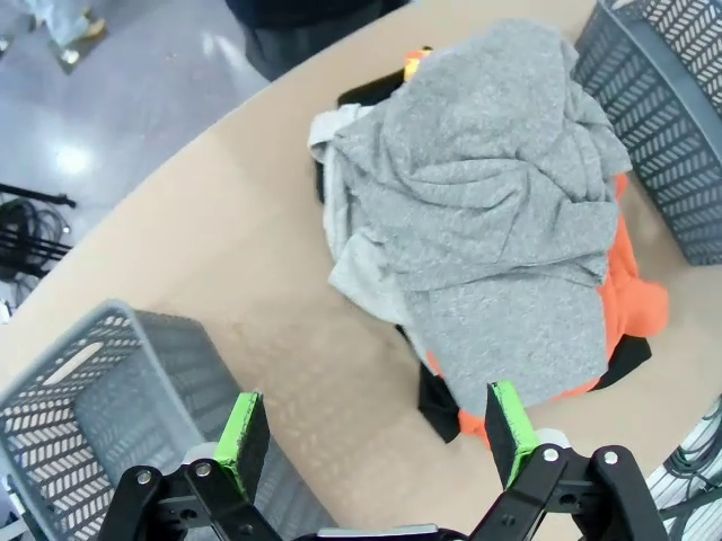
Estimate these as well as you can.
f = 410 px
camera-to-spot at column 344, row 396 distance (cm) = 35.9
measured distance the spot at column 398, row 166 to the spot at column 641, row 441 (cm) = 38.7
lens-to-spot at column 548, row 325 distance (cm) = 24.9
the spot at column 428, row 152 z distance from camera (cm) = 23.9
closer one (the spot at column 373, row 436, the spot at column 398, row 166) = spot at column 398, row 166
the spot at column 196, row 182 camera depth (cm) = 38.4
